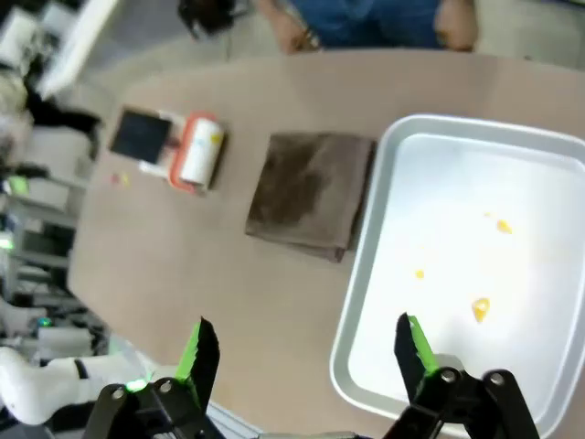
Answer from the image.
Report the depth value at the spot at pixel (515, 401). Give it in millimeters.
78 mm
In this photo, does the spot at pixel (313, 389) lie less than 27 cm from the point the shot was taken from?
no
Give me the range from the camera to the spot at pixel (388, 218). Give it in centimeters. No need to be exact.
40 cm
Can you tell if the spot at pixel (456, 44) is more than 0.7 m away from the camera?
no
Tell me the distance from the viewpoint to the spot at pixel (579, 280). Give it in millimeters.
273 mm
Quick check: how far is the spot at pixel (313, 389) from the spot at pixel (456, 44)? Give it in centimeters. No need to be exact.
59 cm
